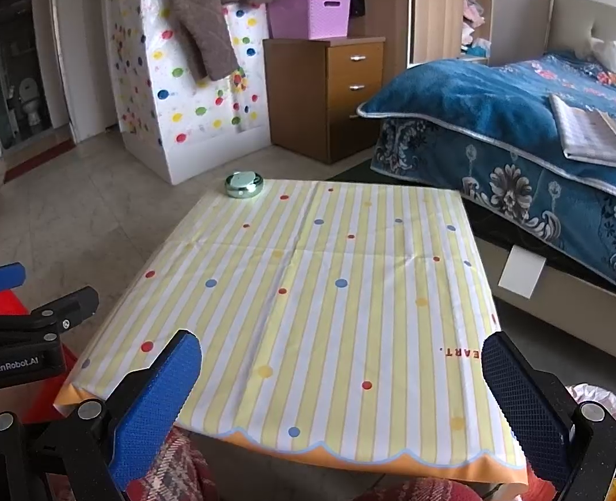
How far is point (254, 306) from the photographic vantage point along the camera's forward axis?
394 millimetres

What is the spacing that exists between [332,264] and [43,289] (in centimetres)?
120.9

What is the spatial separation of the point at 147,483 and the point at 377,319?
11.18 inches

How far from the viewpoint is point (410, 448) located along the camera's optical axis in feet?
0.823

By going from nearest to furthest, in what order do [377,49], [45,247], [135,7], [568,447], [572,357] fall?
1. [568,447]
2. [572,357]
3. [135,7]
4. [45,247]
5. [377,49]

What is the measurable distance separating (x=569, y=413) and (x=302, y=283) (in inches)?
14.32

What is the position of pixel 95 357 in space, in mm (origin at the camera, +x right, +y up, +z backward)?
(-243, -121, -339)

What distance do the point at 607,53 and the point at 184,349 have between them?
87.14 inches

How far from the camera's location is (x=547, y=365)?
2.324ft

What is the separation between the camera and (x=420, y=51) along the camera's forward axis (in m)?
1.488

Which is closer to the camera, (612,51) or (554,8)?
(612,51)

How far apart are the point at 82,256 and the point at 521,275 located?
1.461 meters

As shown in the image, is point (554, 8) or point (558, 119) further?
point (554, 8)

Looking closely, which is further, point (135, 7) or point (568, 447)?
point (135, 7)

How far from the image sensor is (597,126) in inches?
19.46

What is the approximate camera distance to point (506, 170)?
0.567 metres

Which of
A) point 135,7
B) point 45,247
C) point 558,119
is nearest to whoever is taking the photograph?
point 558,119

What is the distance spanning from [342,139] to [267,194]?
3.700 ft

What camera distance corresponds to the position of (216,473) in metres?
0.607

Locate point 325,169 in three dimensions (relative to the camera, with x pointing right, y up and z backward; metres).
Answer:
(0.078, 0.370, -1.607)

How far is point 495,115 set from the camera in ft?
1.732

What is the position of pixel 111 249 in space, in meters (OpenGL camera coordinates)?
(-0.767, -0.002, -1.234)

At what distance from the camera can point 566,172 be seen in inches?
18.10
